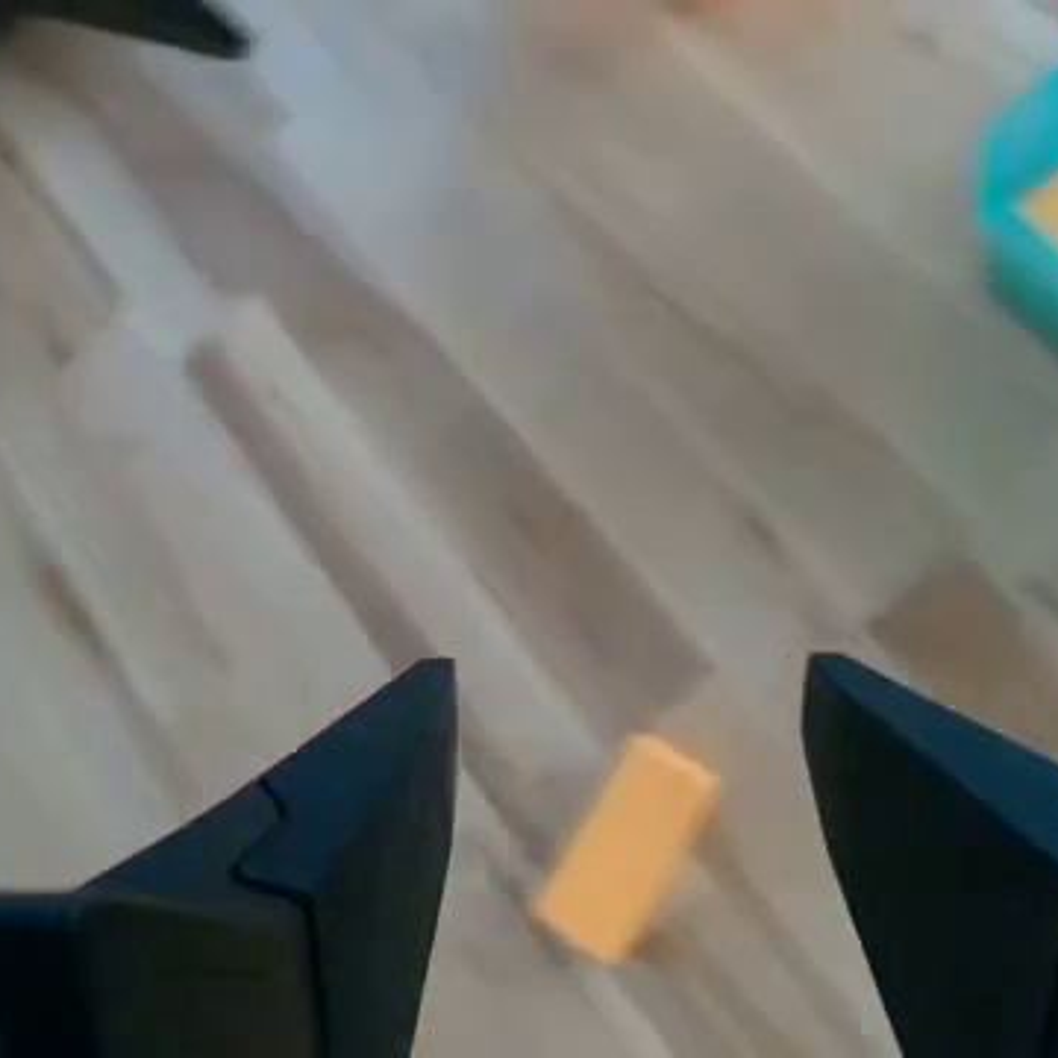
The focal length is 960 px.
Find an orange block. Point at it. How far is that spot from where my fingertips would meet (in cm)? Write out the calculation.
Where the fingertips would meet: pixel (642, 693), depth ~ 10.9 cm
Orange block: pixel (621, 865), depth ~ 28.0 cm
Ahead = object depth - fingertip depth = 28.0 - 10.9 = 17.1 cm
Right of the fingertips ~ 1.0 cm
Down from the fingertips ~ 8.0 cm
Distance = sqrt(ahead**2 + right**2 + down**2) = sqrt(17.1**2 + 1.0**2 + 8.0**2) = 18.9 cm
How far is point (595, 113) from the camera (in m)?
0.353
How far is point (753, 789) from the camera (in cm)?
30.2
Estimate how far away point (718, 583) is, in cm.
31.5
